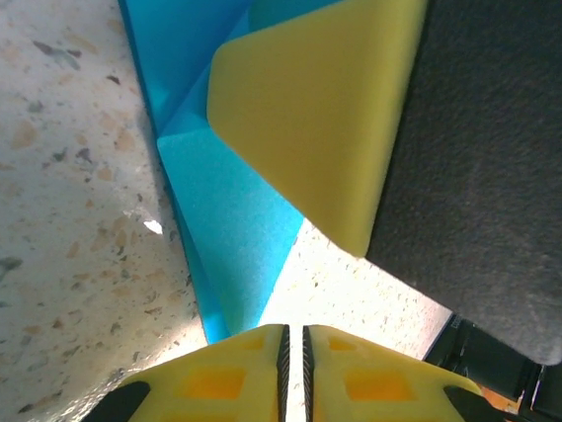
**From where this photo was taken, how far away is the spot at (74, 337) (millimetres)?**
76 mm.

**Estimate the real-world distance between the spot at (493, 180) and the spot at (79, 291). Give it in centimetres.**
7.2 cm.

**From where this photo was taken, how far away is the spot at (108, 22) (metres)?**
0.064 m.

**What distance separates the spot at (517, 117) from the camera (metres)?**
0.041 m.

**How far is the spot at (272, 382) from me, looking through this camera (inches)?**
2.6 in.

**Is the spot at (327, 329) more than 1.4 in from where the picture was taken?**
Yes.

